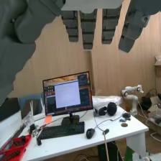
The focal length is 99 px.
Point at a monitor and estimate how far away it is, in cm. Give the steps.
Pixel: (67, 94)
Edges: (44, 97), (91, 91)
Apparent size = √((91 - 44)² + (97 - 91)²) = 47 px
Physical size ≈ 51.1 cm
Distance from the camera = focal length · physical size / apparent size = 99 · 51.1 / 47 = 107.6 cm
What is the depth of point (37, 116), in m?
1.366
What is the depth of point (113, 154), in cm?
98.7
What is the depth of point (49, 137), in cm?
87.7
